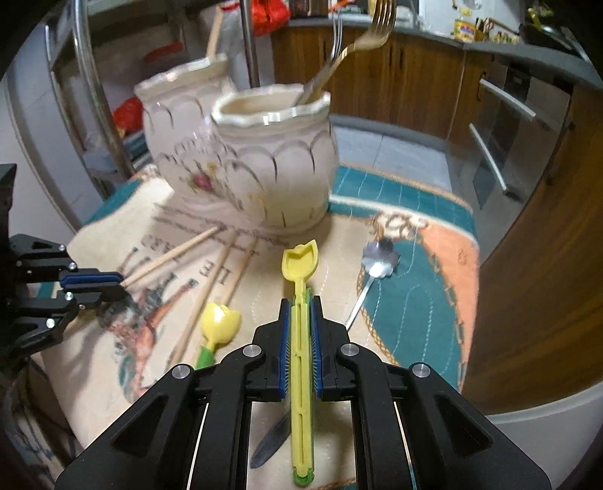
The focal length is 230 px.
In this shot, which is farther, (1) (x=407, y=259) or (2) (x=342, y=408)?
(1) (x=407, y=259)

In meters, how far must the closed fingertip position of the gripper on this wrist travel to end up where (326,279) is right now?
0.036

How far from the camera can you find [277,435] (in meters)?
0.096

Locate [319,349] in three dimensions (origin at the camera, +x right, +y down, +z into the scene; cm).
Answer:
(0.6, 3.8, 8.2)

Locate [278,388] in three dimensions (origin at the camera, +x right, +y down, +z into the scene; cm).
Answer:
(-0.8, 4.5, 6.6)

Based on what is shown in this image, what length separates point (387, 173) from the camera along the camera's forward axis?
22.9 cm

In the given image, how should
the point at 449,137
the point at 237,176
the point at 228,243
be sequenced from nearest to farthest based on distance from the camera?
the point at 237,176 → the point at 228,243 → the point at 449,137

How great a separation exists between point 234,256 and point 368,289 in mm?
102

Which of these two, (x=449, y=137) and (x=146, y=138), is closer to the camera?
(x=146, y=138)

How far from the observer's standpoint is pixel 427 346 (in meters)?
0.121

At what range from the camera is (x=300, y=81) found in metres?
1.253

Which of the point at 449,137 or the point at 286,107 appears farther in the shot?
the point at 449,137

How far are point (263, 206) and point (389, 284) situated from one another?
10.0cm

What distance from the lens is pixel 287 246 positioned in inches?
6.99

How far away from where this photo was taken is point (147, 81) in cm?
10.5

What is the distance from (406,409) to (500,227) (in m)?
0.638

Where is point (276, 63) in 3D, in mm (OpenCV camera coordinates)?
(-177, -1255, 1193)

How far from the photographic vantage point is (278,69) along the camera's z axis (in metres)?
1.225

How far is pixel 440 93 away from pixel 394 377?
1.517 m

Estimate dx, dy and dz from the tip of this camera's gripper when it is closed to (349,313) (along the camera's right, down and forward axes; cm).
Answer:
(2.9, 0.4, 1.2)

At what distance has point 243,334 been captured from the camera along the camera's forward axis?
0.445ft

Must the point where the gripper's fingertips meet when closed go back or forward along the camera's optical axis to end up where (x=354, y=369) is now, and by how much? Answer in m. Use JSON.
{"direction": "back", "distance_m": 0.058}

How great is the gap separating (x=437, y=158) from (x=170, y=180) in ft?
4.871

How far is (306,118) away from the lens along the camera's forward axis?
4.50 inches

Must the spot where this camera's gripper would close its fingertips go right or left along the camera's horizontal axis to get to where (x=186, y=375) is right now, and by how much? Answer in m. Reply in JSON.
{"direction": "left", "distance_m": 0.040}

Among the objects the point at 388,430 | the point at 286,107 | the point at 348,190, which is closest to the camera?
the point at 388,430

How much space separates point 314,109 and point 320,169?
40 millimetres
